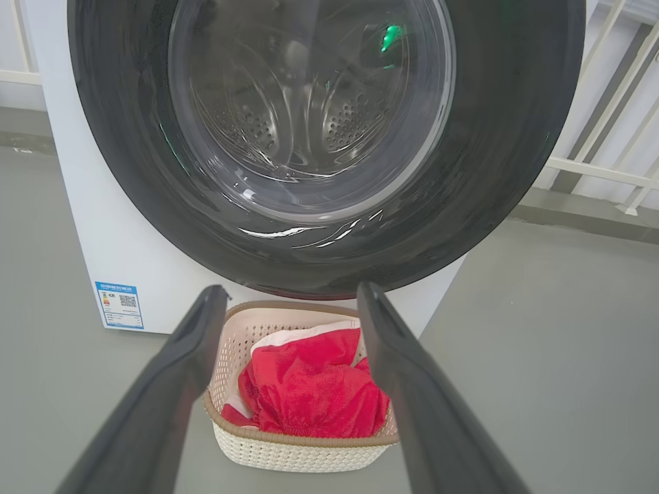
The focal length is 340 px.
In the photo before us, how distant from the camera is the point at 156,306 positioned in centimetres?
54.9

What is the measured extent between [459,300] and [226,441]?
717 mm

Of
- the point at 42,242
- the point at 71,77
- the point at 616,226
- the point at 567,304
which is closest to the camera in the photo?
the point at 71,77

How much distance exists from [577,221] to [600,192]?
0.220 m

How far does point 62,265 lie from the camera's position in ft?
2.122

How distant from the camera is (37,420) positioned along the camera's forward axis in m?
0.412

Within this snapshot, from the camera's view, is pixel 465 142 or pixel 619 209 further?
pixel 619 209

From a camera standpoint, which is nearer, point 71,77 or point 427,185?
point 71,77

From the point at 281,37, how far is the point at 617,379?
41.94 inches

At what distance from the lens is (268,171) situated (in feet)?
1.554

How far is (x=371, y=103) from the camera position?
0.455 metres

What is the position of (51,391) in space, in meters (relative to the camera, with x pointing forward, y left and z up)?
(0.450, 0.427, -0.223)

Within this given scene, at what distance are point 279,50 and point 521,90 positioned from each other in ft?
0.908

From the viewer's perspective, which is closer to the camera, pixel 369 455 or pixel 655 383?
pixel 369 455

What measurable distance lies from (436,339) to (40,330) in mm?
799

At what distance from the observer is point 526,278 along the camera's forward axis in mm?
1148

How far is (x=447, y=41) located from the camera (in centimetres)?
40.2

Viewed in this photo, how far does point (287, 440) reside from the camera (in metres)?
0.406

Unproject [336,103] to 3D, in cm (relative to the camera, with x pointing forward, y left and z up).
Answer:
(45.3, -0.8, 19.0)

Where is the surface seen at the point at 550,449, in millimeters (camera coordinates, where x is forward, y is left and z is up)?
(634, -414, -379)

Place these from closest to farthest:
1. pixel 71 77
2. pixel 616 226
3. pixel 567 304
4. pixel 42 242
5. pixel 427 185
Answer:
pixel 71 77
pixel 427 185
pixel 42 242
pixel 567 304
pixel 616 226

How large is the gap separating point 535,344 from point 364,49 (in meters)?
0.825

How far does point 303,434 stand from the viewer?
0.449 meters
